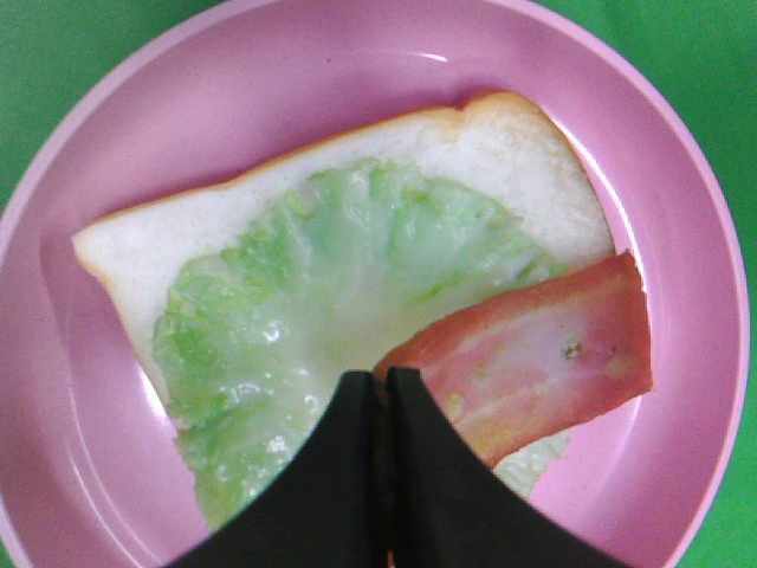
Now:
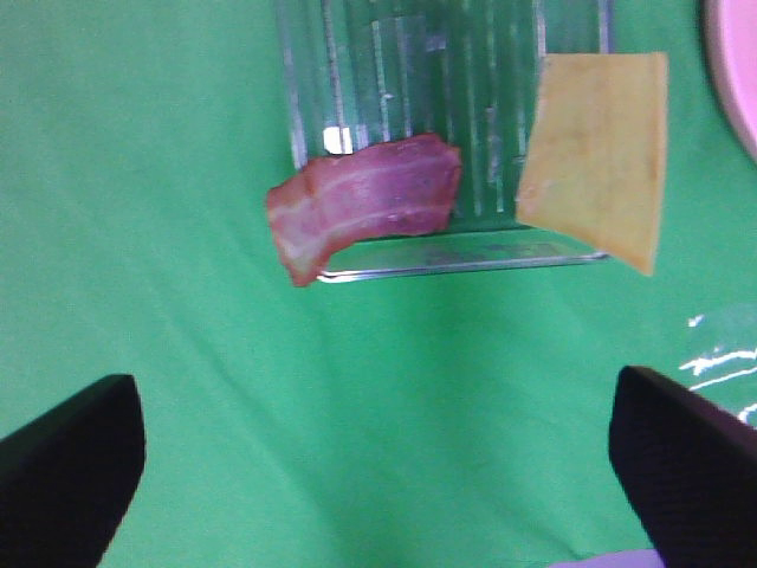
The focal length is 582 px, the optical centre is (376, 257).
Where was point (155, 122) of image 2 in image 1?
out of view
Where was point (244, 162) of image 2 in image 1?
out of view
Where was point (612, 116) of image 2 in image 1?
out of view
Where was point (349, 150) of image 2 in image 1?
out of view
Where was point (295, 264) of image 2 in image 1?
out of view
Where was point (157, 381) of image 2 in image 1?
out of view
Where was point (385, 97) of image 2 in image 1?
out of view
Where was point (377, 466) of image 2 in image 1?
out of view
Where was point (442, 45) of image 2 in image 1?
out of view
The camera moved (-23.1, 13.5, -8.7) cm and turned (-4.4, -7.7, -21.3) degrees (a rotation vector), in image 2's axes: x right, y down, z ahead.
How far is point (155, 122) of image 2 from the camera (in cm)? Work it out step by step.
In image 1: out of view, so can't triangulate
Depth by eye ≈ 28.6 cm
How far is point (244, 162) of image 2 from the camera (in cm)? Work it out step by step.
In image 1: out of view, so can't triangulate
Depth by eye ≈ 29.1 cm
